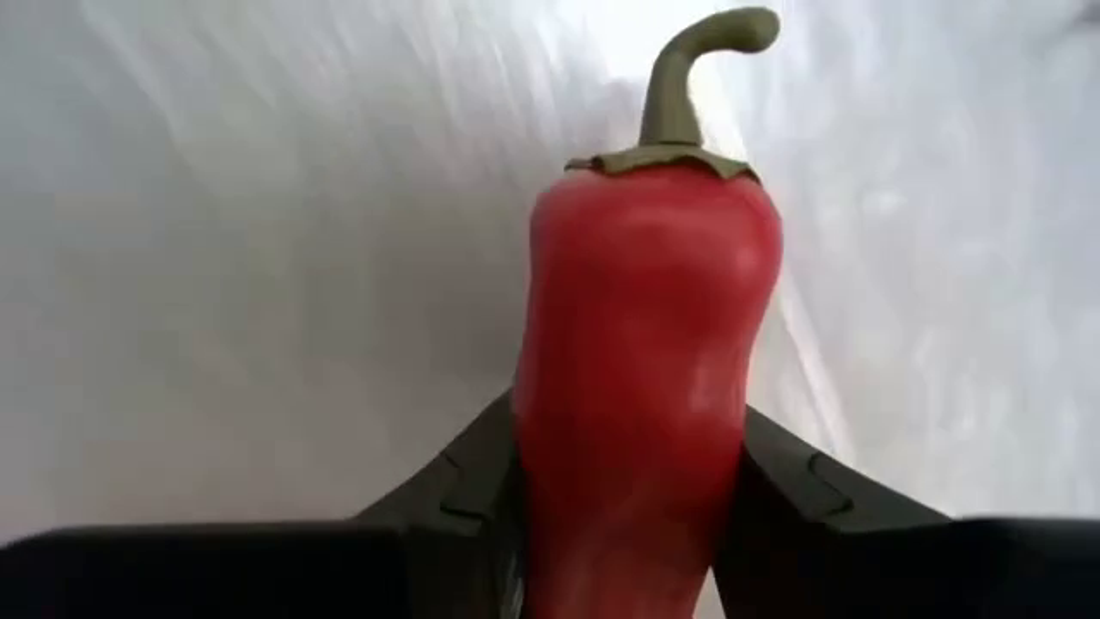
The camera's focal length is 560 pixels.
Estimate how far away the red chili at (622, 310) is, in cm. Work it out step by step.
True size ≈ 2.9 cm
Opposite edges: (528, 300), (758, 325)
Apparent size = √((758 − 528)² + (325 − 300)²) = 231 px
Depth = focal length × true size ÷ apparent size = 560 × 2.9 ÷ 231 = 7.0 cm
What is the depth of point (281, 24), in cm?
11.3
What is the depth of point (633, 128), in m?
0.120
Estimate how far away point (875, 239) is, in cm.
12.7
